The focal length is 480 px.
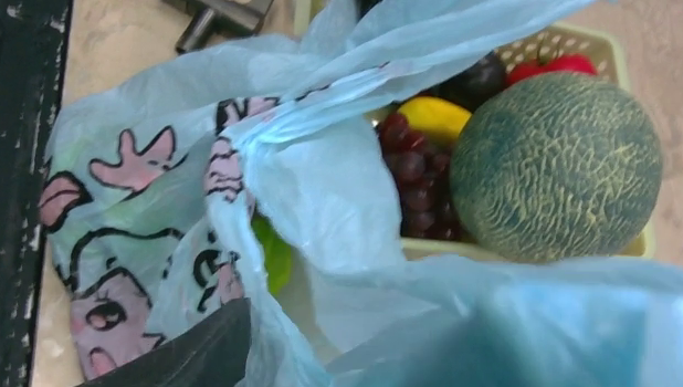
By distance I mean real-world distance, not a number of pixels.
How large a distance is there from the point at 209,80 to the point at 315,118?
8.1cm

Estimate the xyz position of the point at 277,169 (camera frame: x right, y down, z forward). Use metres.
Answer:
(-0.031, -0.011, 0.235)

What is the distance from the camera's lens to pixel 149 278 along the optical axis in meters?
0.271

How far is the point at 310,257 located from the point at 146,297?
12.0 centimetres

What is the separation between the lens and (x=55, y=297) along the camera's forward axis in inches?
12.43

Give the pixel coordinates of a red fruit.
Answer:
[554, 66]

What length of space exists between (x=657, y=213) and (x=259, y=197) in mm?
468

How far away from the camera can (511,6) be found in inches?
8.90

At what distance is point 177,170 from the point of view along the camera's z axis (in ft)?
0.814

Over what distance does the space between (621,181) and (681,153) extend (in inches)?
15.28

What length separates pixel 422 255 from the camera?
0.328 m

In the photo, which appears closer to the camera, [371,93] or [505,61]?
[371,93]

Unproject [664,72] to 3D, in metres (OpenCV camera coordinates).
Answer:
(0.385, -0.144, 0.583)

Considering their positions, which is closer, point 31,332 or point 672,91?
point 31,332

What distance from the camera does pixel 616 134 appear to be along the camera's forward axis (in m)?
0.250

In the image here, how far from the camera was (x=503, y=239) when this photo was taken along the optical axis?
279mm

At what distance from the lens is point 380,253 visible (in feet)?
0.754

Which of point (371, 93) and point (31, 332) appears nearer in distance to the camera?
point (371, 93)
